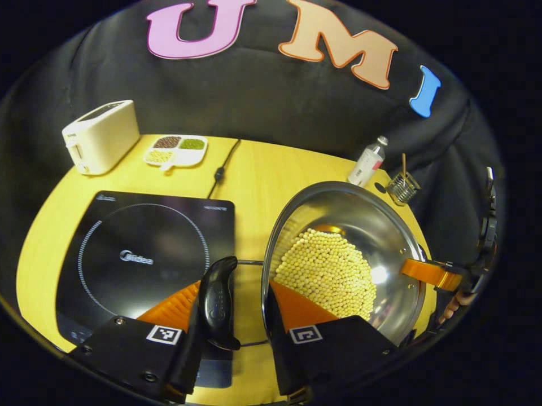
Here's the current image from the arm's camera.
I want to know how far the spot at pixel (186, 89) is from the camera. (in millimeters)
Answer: Somewhere near 355 millimeters.
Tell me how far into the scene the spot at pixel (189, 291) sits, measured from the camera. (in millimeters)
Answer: That's 107 millimeters.
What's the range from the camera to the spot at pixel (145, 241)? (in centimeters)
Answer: Roughly 19.0 centimeters.
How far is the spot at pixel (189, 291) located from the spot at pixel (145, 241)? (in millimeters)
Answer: roughly 136 millimeters
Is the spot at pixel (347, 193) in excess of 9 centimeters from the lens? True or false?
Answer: True
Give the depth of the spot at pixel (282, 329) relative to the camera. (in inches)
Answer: It's 2.9 inches away.
